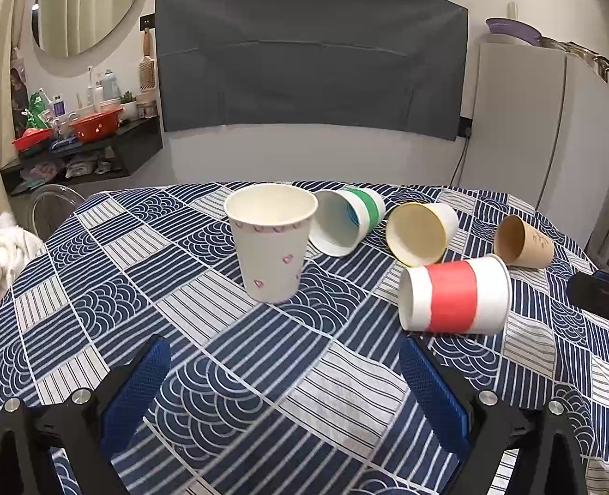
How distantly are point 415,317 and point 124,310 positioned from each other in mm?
259

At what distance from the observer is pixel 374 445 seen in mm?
149

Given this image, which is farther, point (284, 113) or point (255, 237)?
point (284, 113)

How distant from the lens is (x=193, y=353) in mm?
200

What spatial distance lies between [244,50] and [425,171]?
2.767ft

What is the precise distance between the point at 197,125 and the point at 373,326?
0.96 meters

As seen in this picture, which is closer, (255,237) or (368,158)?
(255,237)

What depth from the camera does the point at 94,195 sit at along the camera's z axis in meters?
0.43

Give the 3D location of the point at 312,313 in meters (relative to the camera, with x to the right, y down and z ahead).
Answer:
(0.007, 0.058, 0.245)

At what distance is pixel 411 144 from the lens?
3.356 ft

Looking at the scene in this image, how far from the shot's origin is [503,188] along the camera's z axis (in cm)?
84.7

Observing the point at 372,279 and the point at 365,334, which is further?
the point at 372,279

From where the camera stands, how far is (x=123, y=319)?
21.7 cm

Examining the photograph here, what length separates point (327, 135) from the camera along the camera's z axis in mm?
985

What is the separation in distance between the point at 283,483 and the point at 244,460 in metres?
0.03

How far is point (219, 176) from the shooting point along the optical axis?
104.2 centimetres

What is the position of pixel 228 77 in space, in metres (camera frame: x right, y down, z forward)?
(-0.248, -0.588, 0.827)

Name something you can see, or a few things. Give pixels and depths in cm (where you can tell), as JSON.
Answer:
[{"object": "red-banded cup", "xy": [455, 301], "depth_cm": 19.8}, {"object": "brown cup", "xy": [521, 241], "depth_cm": 30.3}, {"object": "green-banded cup", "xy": [349, 222], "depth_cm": 32.8}, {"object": "fridge", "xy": [538, 118]}, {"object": "blue patterned tablecloth", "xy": [238, 400], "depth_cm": 17.3}, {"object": "yellow-rimmed cup", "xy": [420, 233], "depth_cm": 29.7}]
